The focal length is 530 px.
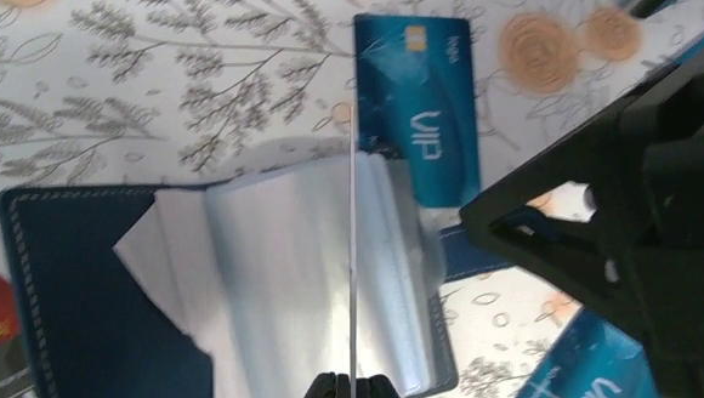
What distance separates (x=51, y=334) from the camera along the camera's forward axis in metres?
0.127

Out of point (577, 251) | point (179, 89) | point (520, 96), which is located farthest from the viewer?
point (520, 96)

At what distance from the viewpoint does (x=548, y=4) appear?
0.246 m

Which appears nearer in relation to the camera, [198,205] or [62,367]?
[62,367]

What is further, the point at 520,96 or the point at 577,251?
the point at 520,96

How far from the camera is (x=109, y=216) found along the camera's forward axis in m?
0.160

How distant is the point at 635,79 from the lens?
9.82 inches

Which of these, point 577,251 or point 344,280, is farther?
point 344,280

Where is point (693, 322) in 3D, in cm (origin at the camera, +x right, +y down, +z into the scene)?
(6.6, 2.4, 10.2)

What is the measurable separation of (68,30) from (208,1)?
0.185 ft

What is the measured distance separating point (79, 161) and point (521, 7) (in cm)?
20.2

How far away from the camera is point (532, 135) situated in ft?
0.778

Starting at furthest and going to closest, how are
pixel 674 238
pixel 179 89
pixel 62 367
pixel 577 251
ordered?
pixel 179 89 → pixel 577 251 → pixel 62 367 → pixel 674 238

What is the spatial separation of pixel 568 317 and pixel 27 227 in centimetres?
20.8

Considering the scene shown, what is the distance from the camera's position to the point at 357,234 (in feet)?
0.642

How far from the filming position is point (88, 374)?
131mm

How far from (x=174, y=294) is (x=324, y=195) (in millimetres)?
62

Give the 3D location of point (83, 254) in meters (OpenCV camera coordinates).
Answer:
(-0.076, 0.016, 0.147)

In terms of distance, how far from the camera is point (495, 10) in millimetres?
241

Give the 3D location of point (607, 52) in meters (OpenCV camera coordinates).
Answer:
(0.120, -0.068, 0.249)

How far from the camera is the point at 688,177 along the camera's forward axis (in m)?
0.091

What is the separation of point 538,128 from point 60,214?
0.193m

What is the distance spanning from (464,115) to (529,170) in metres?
0.083
